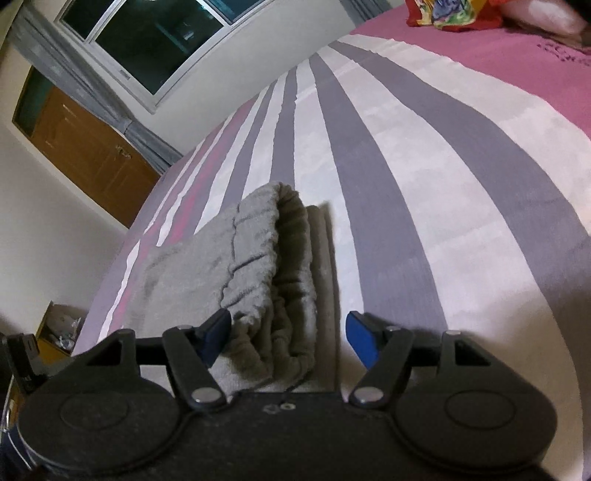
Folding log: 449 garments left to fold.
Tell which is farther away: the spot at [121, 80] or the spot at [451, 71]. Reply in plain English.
The spot at [121, 80] lies farther out.
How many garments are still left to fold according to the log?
There are 449 garments left to fold.
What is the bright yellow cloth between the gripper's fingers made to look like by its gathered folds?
The gathered cloth between the gripper's fingers is grey, not bright yellow.
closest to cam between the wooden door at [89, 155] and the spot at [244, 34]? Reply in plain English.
The spot at [244, 34] is nearer.
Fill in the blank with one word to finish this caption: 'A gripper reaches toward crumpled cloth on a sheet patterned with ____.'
stripes
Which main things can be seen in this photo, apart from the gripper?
grey fabric item, striped sheet, window, curtain, wooden door
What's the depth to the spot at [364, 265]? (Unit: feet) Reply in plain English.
It's about 0.6 feet away.
